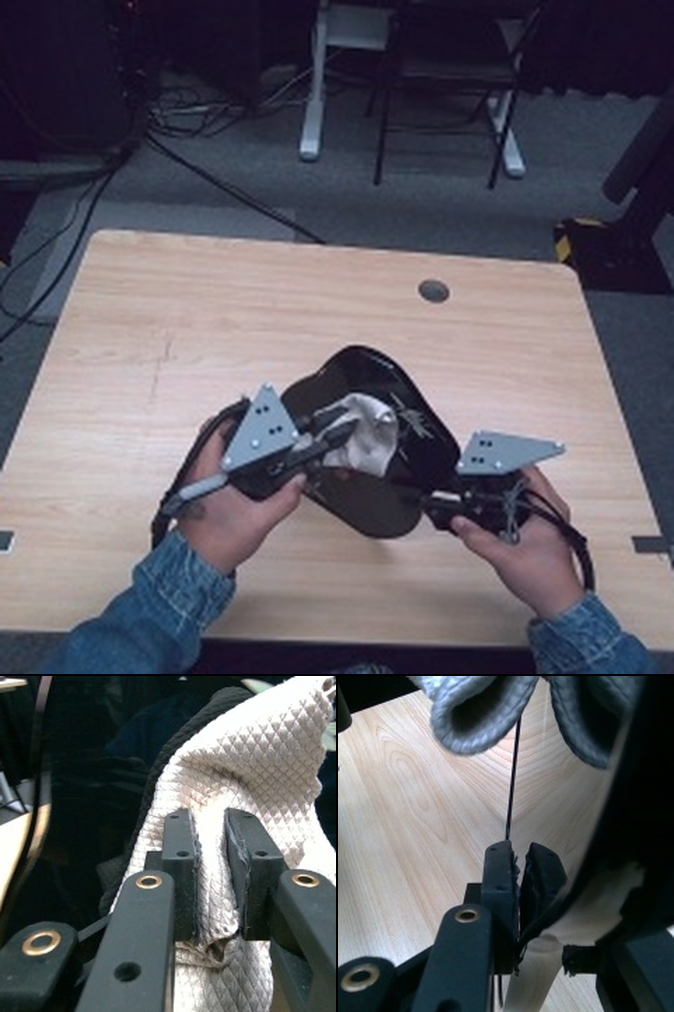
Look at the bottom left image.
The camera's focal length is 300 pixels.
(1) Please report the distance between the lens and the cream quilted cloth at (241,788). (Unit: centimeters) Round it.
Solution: 11 centimeters
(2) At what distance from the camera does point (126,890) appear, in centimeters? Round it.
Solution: 7 centimeters
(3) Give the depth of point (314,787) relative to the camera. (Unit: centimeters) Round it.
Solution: 11 centimeters
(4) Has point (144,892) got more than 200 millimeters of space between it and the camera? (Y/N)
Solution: N
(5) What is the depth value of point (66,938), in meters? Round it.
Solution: 0.06 meters
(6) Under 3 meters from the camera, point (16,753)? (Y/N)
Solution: Y
